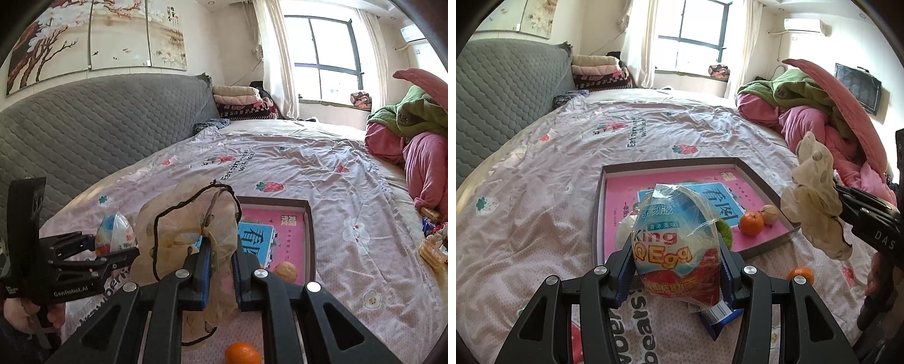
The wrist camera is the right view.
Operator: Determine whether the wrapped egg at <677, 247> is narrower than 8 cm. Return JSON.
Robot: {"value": true}
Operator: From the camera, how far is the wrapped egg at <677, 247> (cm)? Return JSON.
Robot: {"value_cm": 7.9}
